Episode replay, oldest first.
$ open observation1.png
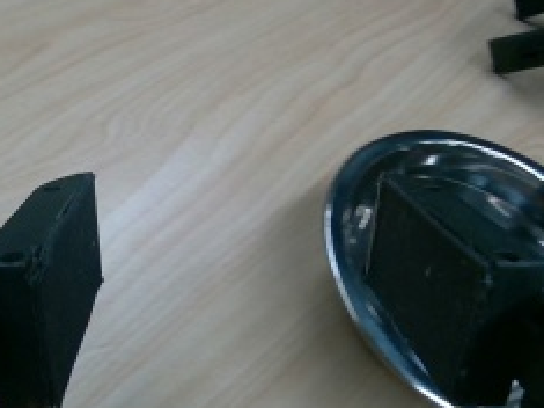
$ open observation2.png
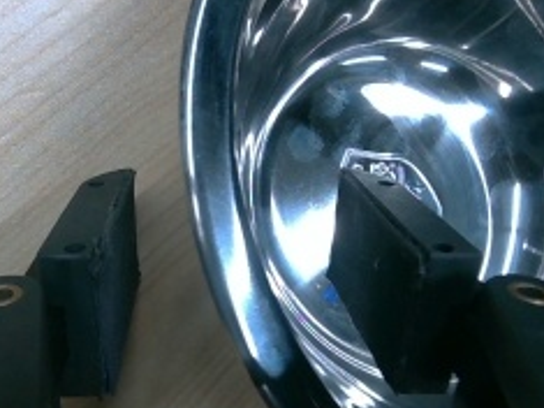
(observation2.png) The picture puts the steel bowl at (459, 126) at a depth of 13.2 centimeters.
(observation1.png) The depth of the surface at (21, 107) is 24.4 centimeters.
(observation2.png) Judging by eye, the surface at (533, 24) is 12.8 centimeters from the camera.
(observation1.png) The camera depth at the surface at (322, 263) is 23.7 centimeters.
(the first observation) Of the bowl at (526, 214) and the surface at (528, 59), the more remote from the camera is the surface at (528, 59).
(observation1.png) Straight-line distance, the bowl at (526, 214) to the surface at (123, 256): 19.3 centimeters.
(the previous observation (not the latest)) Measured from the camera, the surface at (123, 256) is 20.9 centimeters away.
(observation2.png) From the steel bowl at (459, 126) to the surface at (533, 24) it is 2.8 centimeters.
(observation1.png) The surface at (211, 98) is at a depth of 28.5 centimeters.
